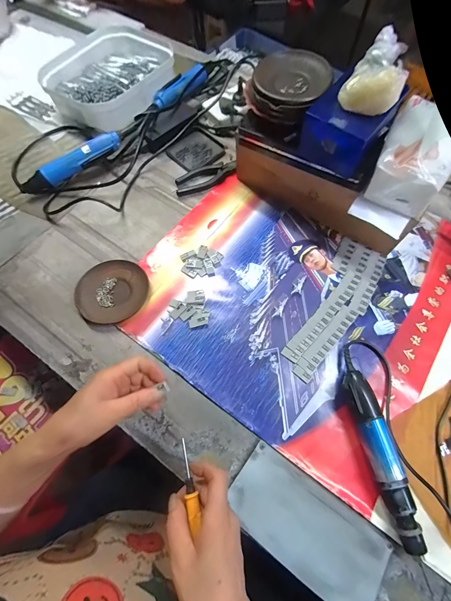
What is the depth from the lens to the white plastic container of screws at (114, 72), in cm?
61.7
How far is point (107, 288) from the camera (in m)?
0.431
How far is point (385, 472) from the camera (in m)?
0.324
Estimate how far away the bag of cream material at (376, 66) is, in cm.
32.9
